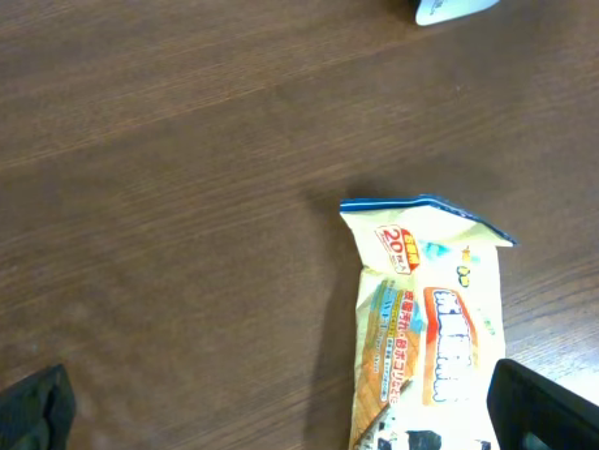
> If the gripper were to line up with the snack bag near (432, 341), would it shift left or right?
right
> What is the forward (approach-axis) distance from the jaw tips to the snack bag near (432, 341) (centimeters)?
roughly 16.1cm
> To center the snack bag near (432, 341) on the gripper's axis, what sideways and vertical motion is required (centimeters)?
right 10.4cm; down 12.3cm
